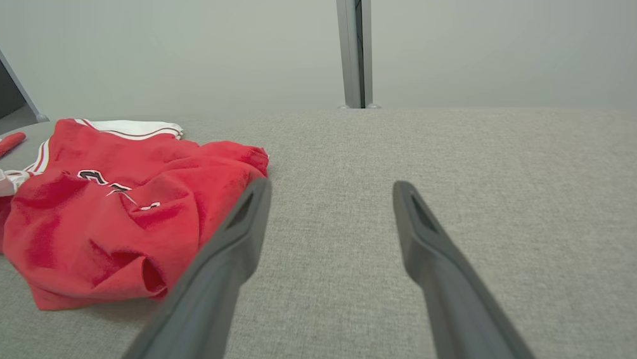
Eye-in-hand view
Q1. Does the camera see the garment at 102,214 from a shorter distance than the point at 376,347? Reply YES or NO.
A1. NO

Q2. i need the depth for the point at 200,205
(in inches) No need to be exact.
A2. 8 inches

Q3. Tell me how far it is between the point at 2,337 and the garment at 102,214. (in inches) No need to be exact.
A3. 4 inches

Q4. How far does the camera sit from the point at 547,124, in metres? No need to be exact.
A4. 0.32 metres

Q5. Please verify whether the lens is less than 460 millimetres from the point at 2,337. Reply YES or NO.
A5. YES

